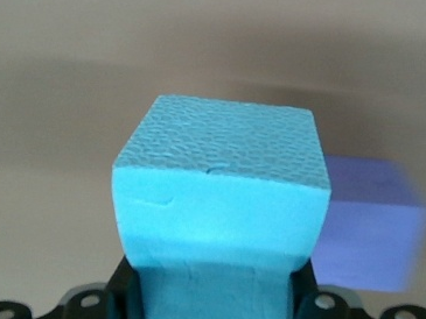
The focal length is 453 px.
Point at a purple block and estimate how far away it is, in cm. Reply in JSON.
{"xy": [377, 220], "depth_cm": 25.3}
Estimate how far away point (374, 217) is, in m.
0.252
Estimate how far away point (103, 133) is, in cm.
29.7
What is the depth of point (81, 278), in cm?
33.5
